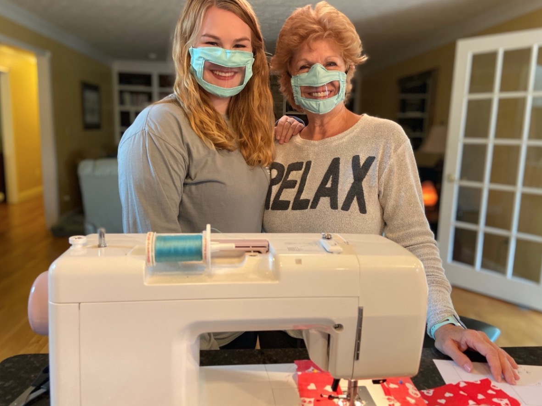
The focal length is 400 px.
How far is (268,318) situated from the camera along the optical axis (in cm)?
62

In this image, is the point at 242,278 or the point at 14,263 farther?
the point at 14,263

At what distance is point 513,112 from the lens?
9.81ft

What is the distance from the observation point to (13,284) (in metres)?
2.97

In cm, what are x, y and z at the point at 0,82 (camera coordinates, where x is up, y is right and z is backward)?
(172, -386, -576)

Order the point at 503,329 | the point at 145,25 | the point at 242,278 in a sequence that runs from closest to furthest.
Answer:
the point at 242,278 → the point at 503,329 → the point at 145,25

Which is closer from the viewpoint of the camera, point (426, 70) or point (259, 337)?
point (259, 337)

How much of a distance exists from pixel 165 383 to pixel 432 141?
12.7 ft

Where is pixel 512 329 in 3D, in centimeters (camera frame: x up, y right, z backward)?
(-81, 153, -256)

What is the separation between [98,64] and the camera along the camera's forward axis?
5869 mm

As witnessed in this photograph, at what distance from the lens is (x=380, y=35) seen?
155 inches

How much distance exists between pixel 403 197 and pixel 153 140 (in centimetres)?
57

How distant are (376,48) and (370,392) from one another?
14.4 ft

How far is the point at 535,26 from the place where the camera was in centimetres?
308

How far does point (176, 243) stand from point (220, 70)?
1.59 ft

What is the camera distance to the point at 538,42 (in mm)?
2698

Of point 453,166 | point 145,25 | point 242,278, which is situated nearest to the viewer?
point 242,278

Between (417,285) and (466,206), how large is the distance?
9.59 ft

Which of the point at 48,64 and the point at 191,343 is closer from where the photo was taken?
the point at 191,343

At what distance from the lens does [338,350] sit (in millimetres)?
658

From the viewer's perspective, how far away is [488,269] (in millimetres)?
3192

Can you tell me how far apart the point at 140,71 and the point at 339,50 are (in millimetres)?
6308

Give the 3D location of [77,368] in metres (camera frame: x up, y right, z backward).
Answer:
(-0.24, -0.29, -0.60)
